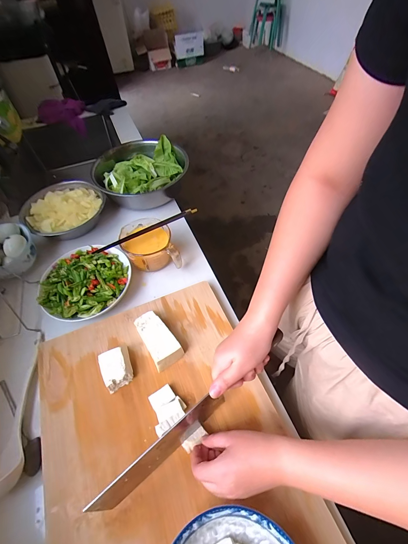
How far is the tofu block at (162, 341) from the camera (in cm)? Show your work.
Endpoints: (145, 312), (172, 364)
Real size: about 11.1 cm
Apparent size = sqrt((172 - 145)^2 + (364 - 312)^2) = 59 px
Focal length: about 260 px
Depth = focal length * real size / apparent size = 260 * 11.1 / 59 = 48.9 cm
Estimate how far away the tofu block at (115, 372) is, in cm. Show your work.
Endpoints: (111, 349), (120, 388)
Real size: about 7.1 cm
Apparent size = sqrt((120 - 111)^2 + (388 - 349)^2) = 40 px
Depth = focal length * real size / apparent size = 260 * 7.1 / 40 = 46.1 cm
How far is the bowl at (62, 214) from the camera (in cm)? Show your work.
Endpoints: (20, 210), (103, 210)
Real size: about 22.5 cm
Apparent size = 103 - 20 = 83 px
Depth = focal length * real size / apparent size = 260 * 22.5 / 83 = 70.5 cm
